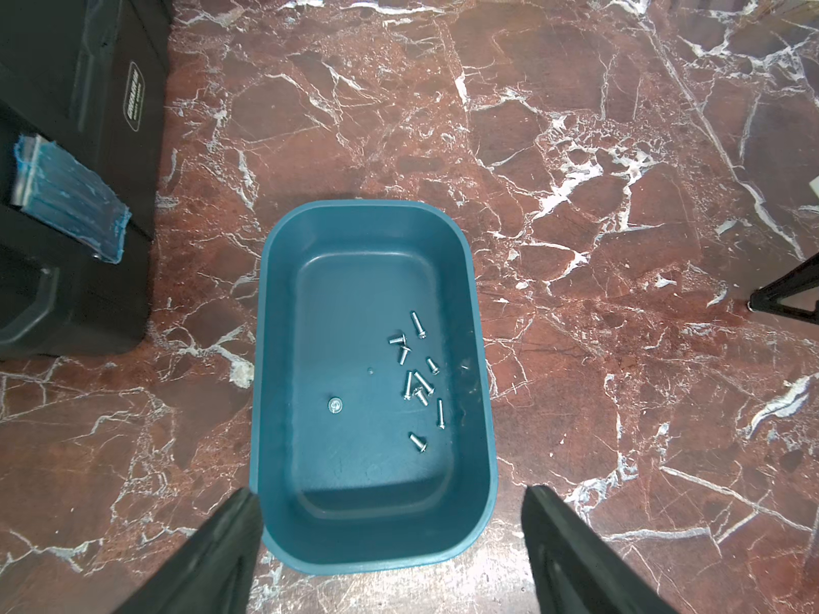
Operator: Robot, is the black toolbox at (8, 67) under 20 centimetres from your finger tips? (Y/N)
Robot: N
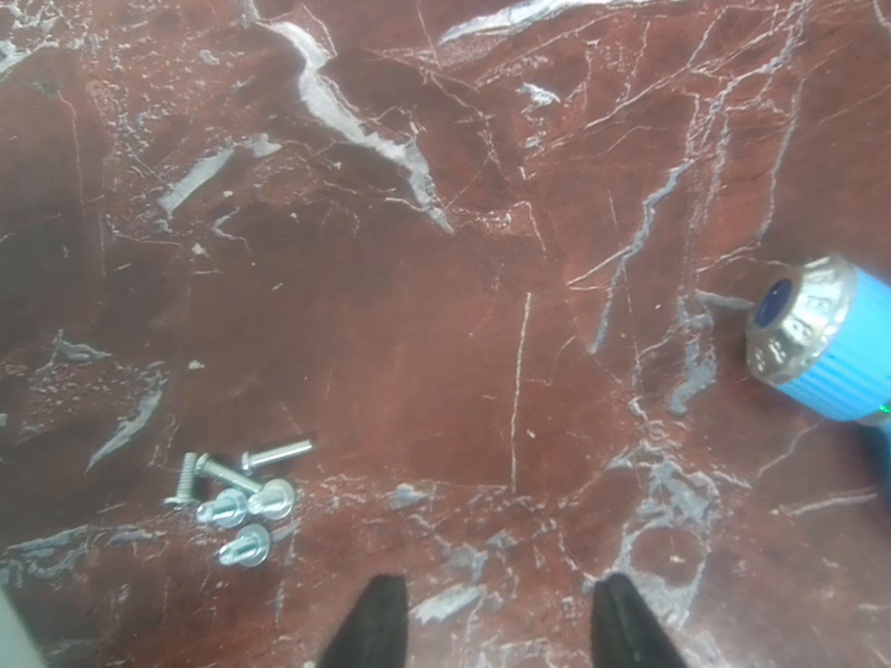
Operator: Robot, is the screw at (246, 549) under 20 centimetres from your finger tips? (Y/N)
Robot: Y
